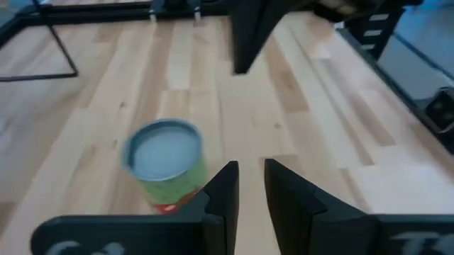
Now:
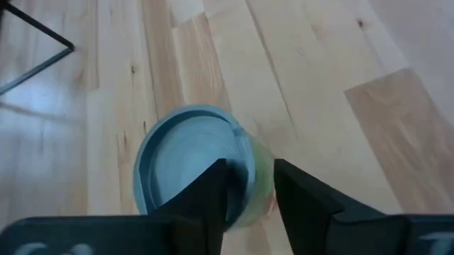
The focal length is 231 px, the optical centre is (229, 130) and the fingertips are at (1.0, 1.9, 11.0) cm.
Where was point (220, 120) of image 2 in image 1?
[191, 133]
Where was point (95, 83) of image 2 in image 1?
[85, 103]
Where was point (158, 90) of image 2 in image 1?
[137, 123]
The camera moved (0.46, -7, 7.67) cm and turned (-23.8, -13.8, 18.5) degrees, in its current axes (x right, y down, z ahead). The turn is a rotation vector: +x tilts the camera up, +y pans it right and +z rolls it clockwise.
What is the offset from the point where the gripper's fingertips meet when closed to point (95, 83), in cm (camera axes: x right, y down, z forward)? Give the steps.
In image 1: (85, 103)
Lens distortion: small
Corrected for the turn = (85, 103) rotated by (23.8, 13.8, -18.5) degrees = (127, 47)
Shift in y = 47 − 83 = -36 px
Pixels from centre = 47 − 130 = -83 px
Depth = (focal length × move down − pixels from centre × move ahead) ÷ shift = (231 × (-7) − (-83) × 7.67) ÷ (-36) = (-1617 − (-636.61)) ÷ (-36) = -980.39 ÷ (-36) = 27.2 cm
Right of the camera ≈ -15.9 cm
Down from the camera ≈ -5.6 cm
Offset = (right, down, depth) − fingertips = (-15.9, -5.6, 27.2) − (1.0, 1.9, 11.0) = (-16.9, -7.5, 16.2) cm
Would closing now pinch that exact spot? no
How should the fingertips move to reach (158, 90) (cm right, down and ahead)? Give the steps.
In image 1: (137, 123)
Lens distortion: small
Corrected for the turn = (137, 123) rotated by (23.8, 13.8, -18.5) degrees = (179, 48)
Shift in y = 48 − 90 = -42 px
Pixels from centre = 48 − 130 = -82 px
Depth = (focal length × move down − pixels from centre × move ahead) ÷ shift = (231 × (-7) − (-82) × 7.67) ÷ (-42) = (-1617 − (-628.94)) ÷ (-42) = -988.06 ÷ (-42) = 23.5 cm
Right of the camera = (x − centre x) × depth ÷ focal length = (158 − 229) × 23.5 ÷ 231 = -7.2 cm
Down from the camera = (y − centre y) × depth ÷ focal length = (90 − 130) × 23.5 ÷ 231 = -4.1 cm
Offset = (right, down, depth) − fingertips = (-7.2, -4.1, 23.5) − (1.0, 1.9, 11.0) = (-8.2, -6.0, 12.5) cm
Would closing now pinch that exact spot? no
